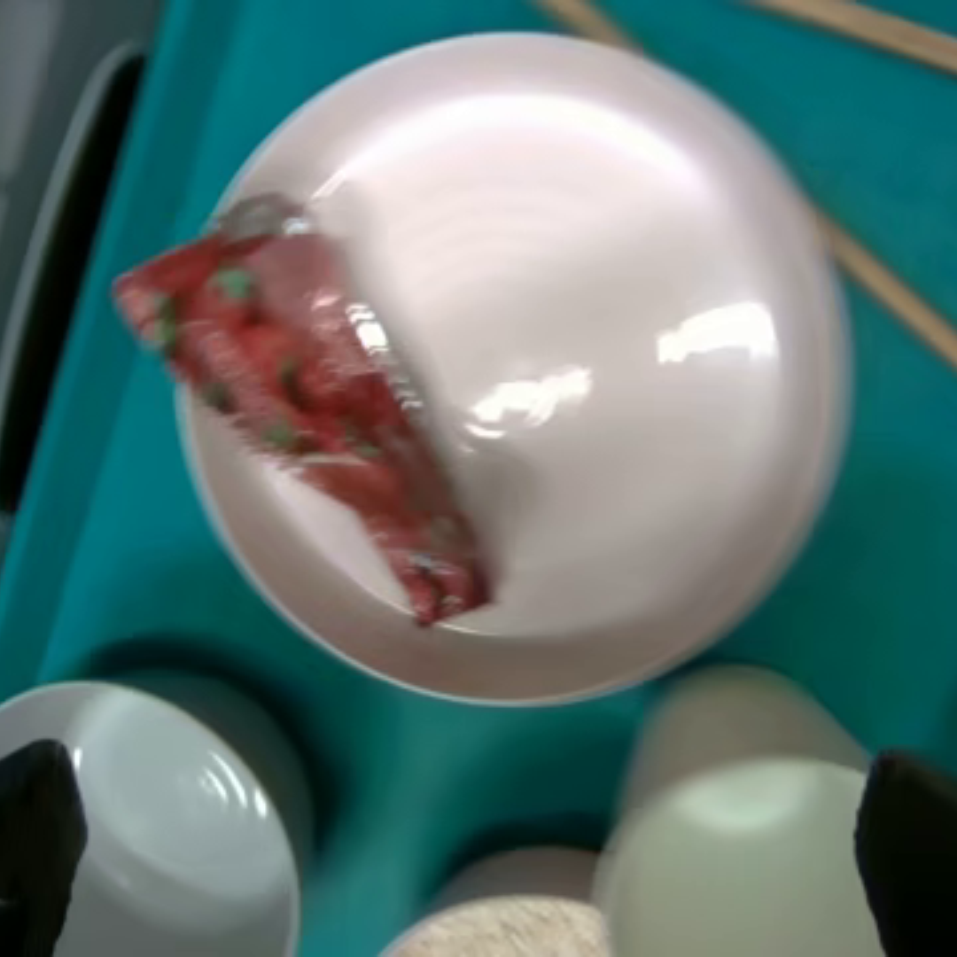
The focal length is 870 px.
<question>Which half of the frame is the better place to drop a tool that must not touch the red wrapper, left or right?</question>
<answer>right</answer>
<question>In a list sorted by decreasing x-coordinate, would an object exactly at the image centre come before or after the red wrapper?</question>
<answer>before</answer>
